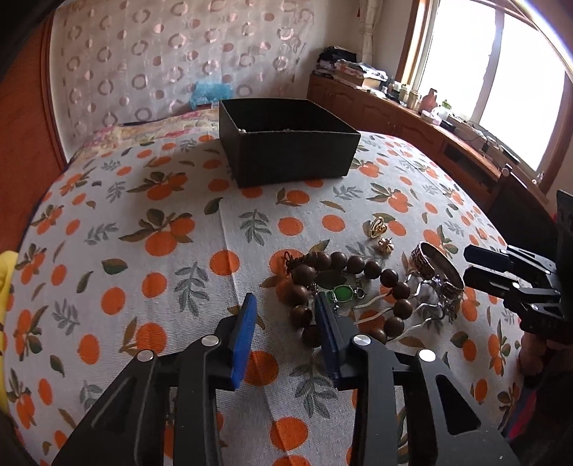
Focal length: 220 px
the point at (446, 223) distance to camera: 22.6 centimetres
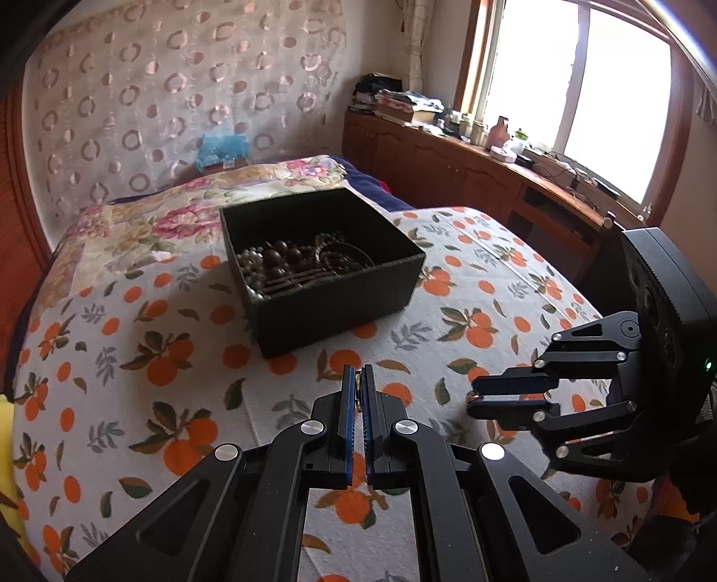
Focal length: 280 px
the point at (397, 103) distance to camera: 140.2 centimetres
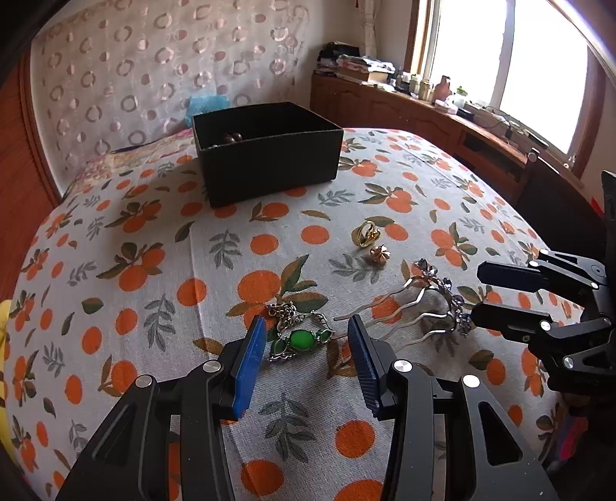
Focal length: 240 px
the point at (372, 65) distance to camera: 119.7 centimetres
